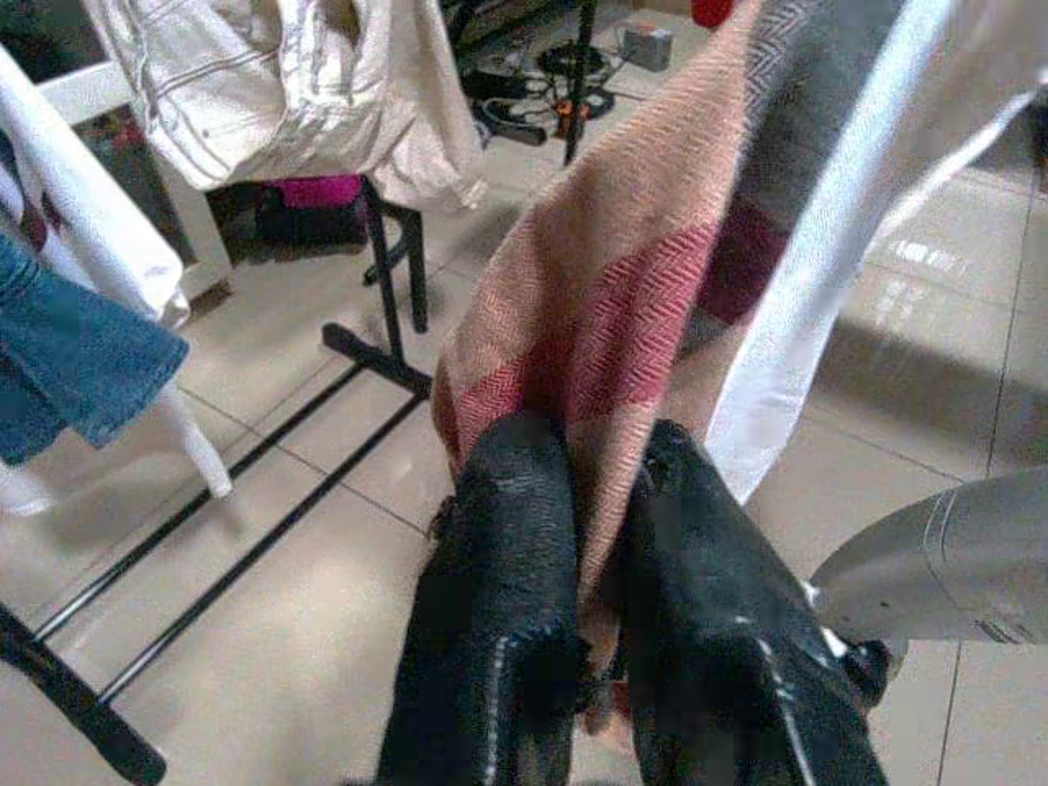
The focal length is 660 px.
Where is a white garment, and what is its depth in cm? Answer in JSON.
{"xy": [241, 113], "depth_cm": 73.4}
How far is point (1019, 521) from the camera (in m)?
0.349
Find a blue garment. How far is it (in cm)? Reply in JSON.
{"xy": [85, 364], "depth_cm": 49.7}
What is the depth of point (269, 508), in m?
1.001
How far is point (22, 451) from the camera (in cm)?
55.9
